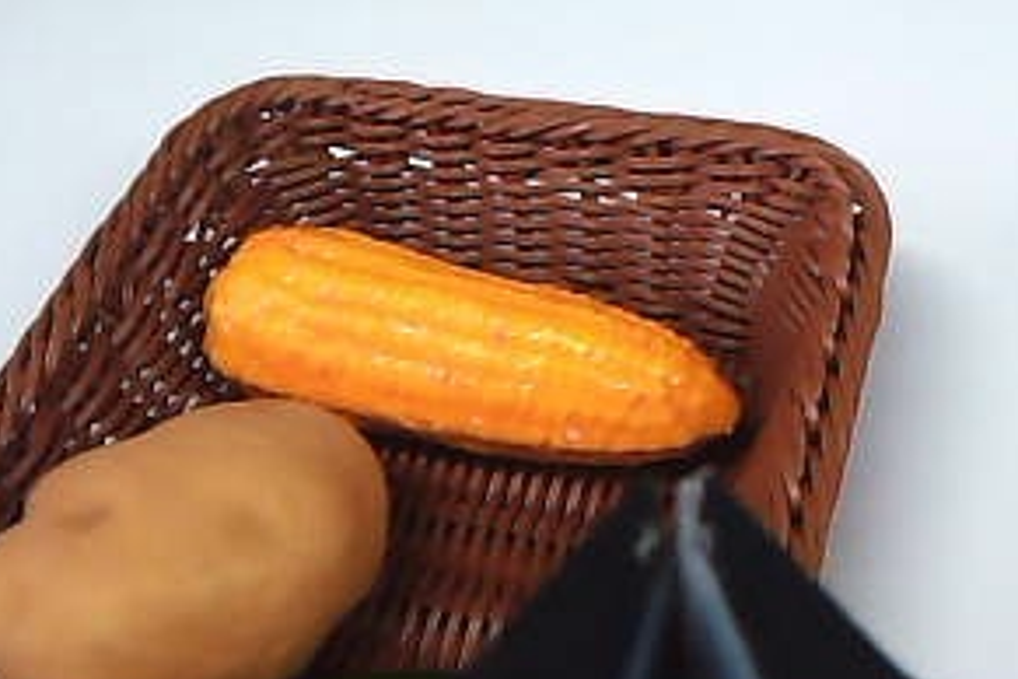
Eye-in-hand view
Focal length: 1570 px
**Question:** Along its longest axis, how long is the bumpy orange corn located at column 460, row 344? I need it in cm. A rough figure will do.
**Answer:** 13

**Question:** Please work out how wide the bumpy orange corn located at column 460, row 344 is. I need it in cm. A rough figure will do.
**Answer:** 4

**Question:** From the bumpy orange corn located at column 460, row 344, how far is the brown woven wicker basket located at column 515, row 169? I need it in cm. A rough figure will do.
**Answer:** 7

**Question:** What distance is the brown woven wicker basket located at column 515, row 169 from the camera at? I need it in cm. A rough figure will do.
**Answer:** 42

